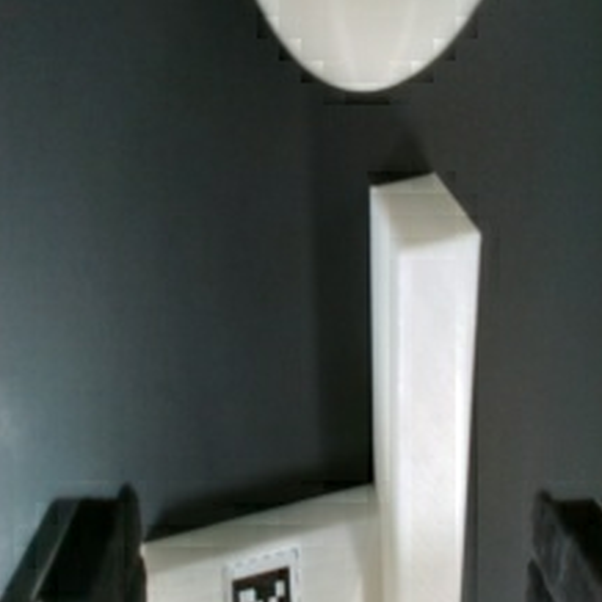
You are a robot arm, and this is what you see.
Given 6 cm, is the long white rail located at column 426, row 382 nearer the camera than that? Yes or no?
no
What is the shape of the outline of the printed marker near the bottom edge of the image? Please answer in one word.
Square
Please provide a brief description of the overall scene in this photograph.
Several smooth white objects, including an upright bar and a lower piece bearing a black-and-white square marker, are seen against a plain dark grey surface. A rounded white form enters the view from the top edge. Dark gripper fingers are visible at the lower left and lower right corners.
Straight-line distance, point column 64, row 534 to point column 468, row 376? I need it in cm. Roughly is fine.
Going straight from point column 64, row 534 to point column 468, row 376 covers 10 cm.
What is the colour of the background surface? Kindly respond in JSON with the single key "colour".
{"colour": "dark grey"}
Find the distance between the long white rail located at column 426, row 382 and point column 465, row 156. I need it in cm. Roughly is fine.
The direct distance between the long white rail located at column 426, row 382 and point column 465, row 156 works out to 5 cm.
